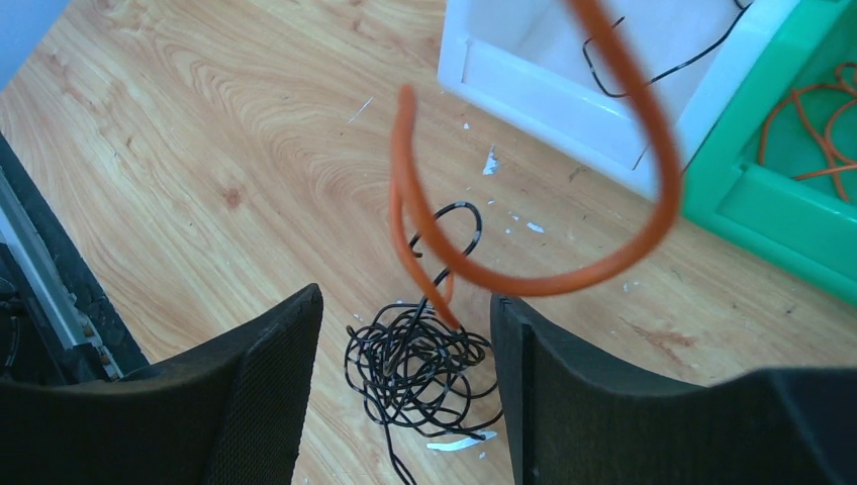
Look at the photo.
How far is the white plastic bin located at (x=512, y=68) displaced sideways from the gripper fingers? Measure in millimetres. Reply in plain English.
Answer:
Roughly 44 mm to the right for the white plastic bin located at (x=512, y=68).
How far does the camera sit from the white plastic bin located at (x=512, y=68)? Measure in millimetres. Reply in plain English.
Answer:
Its depth is about 190 mm.
